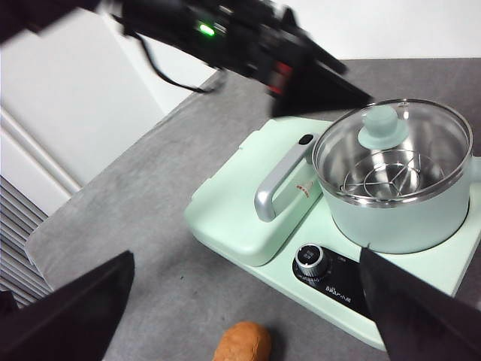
If the image were spun half a turn in its own plane, would the lid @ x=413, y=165 lie to the right or left of the knob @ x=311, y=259?
[A] left
[B] right
Answer: A
Does a tool sliding straight from the knob to the lid move toward the image's left edge?
[A] no
[B] yes
Answer: A
Looking from the bottom of the picture upward, is the lid seen earlier than the knob?
[A] no
[B] yes
Answer: A
